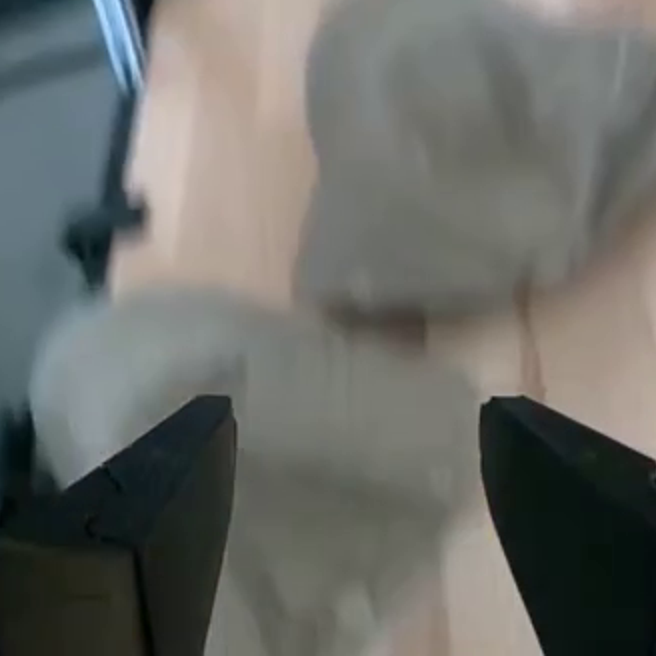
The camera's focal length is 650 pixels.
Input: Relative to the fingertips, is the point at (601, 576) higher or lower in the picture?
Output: Lower.
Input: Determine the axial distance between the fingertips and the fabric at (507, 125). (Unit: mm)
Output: About 184 millimetres.
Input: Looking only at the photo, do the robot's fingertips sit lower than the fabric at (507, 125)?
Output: Yes.
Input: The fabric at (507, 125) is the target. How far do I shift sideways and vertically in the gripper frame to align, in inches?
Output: Right 3.1 inches, then up 1.2 inches.
